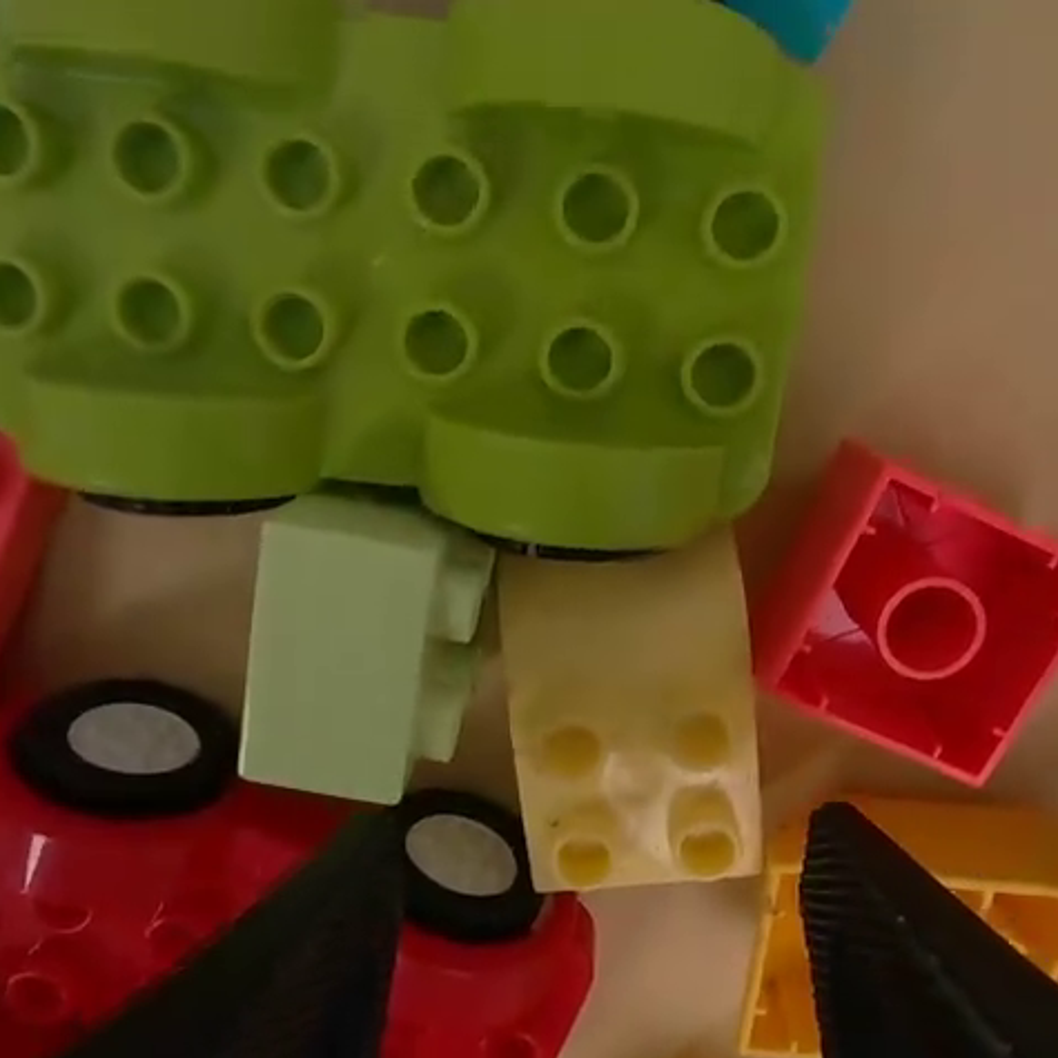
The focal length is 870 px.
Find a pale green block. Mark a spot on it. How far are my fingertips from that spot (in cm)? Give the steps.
Where the fingertips would meet: at (604, 858), depth ≈ 9.5 cm
Pale green block: at (332, 647), depth ≈ 10.6 cm
Forward = object depth − fingertip depth = 10.6 − 9.5 = 1.1 cm
Right of the fingertips ≈ -3.3 cm
Down from the fingertips ≈ -2.2 cm
Straight-line distance = √(forward² + right² + down²) = √(1.1² + (-3.3)² + (-2.2)²) = 4.1 cm
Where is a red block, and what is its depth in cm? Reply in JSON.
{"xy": [936, 624], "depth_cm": 11.6}
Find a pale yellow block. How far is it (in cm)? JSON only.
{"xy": [638, 722], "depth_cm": 11.8}
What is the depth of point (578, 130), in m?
0.096
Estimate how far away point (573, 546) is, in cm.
10.4
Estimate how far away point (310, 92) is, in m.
0.098
